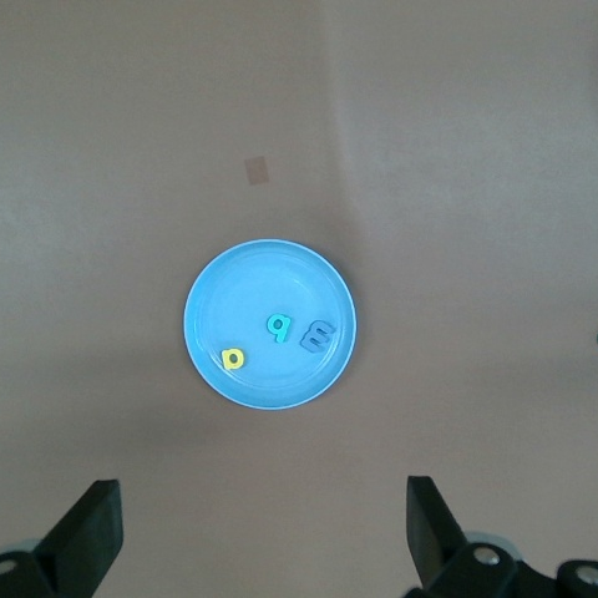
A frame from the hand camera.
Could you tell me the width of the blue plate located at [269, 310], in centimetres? 19.6
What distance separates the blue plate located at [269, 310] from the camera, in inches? 22.5
